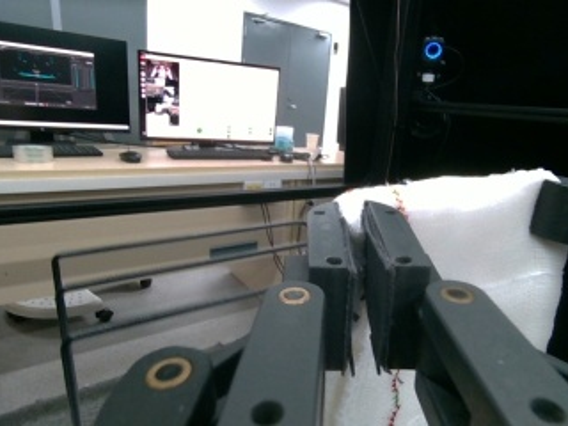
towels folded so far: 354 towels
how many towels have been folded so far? 354 towels have been folded so far.
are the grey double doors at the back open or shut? the grey doors at the back are shut.
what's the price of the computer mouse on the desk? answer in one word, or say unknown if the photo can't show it unknown
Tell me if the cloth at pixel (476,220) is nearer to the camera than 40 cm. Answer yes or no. yes
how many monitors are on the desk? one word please two
